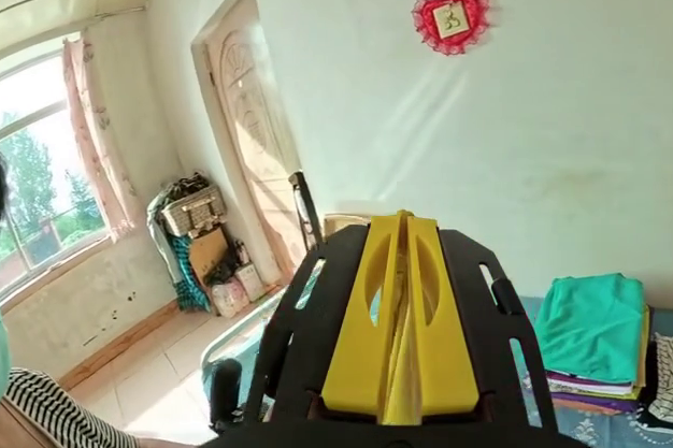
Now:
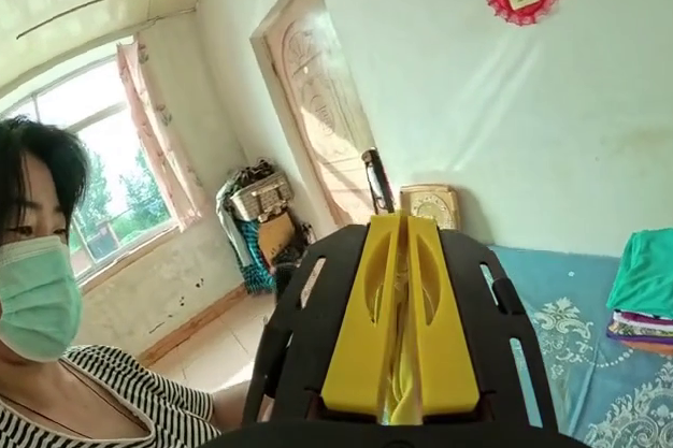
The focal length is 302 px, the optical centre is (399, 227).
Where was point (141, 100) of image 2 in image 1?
[81, 101]
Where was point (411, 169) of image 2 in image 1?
[335, 196]
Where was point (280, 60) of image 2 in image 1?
[217, 71]
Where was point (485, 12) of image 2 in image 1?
[413, 38]
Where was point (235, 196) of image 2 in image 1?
[166, 209]
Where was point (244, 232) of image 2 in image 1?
[175, 248]
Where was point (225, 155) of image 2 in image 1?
[160, 164]
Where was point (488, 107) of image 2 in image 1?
[411, 139]
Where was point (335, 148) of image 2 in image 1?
[266, 167]
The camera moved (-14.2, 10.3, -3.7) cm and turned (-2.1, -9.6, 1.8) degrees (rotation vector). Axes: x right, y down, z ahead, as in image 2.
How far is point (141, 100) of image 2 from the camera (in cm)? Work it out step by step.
Match in image 1: (81, 101)
Lens distortion: too large to triangulate
Estimated depth ≈ 229.1 cm
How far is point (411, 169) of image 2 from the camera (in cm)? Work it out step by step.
Match in image 1: (335, 196)
Lens distortion: small
Corrected for the turn = (335, 196) rotated by (2.1, 9.6, -1.8) degrees = (385, 187)
Disparity in x = 385 − 411 = -26 px
Pixels from centre = 385 − 399 = -14 px
Depth = (focal length × move right − pixels from centre × move ahead) ÷ disparity = (302 × (-14.2) − (-14) × (-3.7)) ÷ (-26) = (-4288.4 − 51.8) ÷ (-26) = -4340.2 ÷ (-26) = 166.9 cm
